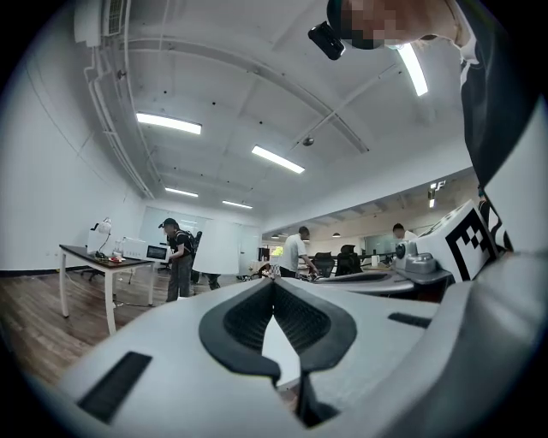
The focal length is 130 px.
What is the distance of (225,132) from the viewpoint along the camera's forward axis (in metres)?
2.52

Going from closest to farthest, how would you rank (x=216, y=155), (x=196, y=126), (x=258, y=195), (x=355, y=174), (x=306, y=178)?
(x=196, y=126) → (x=355, y=174) → (x=216, y=155) → (x=306, y=178) → (x=258, y=195)

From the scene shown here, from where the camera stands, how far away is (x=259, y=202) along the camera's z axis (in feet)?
20.54

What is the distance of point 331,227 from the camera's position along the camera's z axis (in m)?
6.09

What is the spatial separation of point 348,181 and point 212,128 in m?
3.42

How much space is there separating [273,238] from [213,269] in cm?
575.8

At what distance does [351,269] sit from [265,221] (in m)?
4.56

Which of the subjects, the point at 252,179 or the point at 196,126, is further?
the point at 252,179

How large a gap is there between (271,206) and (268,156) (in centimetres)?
359.2

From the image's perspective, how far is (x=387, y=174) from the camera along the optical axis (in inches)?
81.81

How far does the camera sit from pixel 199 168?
3.87m

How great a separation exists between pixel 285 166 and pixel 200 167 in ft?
9.89

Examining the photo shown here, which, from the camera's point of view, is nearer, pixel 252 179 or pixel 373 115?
pixel 373 115

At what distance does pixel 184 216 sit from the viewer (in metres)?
4.58

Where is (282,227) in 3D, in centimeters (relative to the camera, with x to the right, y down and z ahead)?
(32.0, 42.4, 496.9)

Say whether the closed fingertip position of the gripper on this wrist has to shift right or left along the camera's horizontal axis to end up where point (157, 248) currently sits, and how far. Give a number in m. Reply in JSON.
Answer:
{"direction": "left", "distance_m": 1.553}

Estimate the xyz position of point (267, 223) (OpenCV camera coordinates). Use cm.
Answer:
(-28.6, 30.3, 584.9)

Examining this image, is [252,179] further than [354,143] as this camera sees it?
Yes

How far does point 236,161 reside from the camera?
352.0cm

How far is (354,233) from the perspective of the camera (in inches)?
216.46

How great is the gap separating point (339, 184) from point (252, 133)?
8.095 feet

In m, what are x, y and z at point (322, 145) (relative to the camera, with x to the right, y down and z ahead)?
(1.137, -1.675, 2.705)

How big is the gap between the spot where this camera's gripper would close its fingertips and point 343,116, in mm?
2877

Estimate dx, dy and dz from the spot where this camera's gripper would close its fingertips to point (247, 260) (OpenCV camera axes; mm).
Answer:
(-1206, 1894, 5436)

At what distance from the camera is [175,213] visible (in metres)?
4.42

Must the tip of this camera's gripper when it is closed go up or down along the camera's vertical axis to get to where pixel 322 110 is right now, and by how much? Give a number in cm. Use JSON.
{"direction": "up", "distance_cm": 187.0}

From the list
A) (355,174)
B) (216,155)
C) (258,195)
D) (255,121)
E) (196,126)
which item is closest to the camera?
(196,126)
